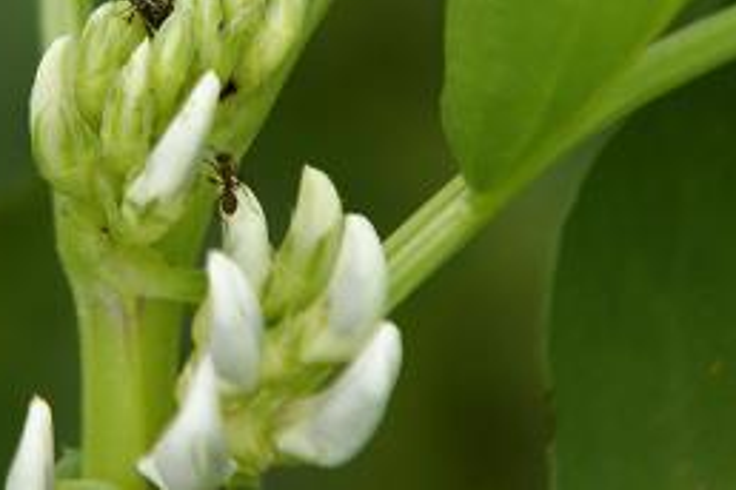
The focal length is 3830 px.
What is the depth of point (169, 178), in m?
0.30
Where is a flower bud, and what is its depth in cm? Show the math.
Location: (172, 166)
Edge pixels: (138, 237), (215, 75)
Span in the image = sqrt((215 - 138)^2 + (237 - 75)^2) = 179 px
Real span: about 1.4 cm
Depth = focal length * real span / span in the image = 3830 * 1.4 / 179 = 30.0 cm
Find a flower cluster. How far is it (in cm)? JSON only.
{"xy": [181, 38], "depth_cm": 30.4}
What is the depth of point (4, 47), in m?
0.49
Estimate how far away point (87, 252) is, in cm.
31.7
